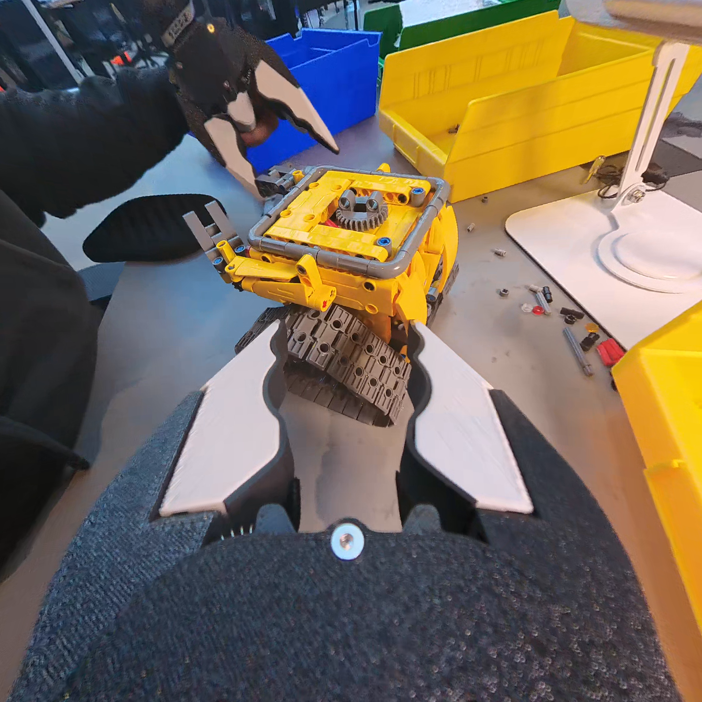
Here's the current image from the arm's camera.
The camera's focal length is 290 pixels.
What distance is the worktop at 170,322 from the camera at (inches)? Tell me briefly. Seen from the camera, the worktop at 170,322 lies at a depth of 11.8 in.
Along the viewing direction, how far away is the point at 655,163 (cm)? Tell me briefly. Relative to the camera, the point at 655,163 sits at a depth of 33.0 cm.
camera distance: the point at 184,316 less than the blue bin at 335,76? yes
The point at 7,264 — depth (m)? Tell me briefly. The z-distance from the camera to the point at 7,264 is 0.227 m.
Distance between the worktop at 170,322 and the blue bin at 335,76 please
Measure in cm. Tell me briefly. Straight-line distance, the worktop at 170,322 to the blue bin at 335,76: 44.9 cm.
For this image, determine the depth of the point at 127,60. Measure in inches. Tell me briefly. From where the picture was taken, the point at 127,60 is about 145.8 in away.
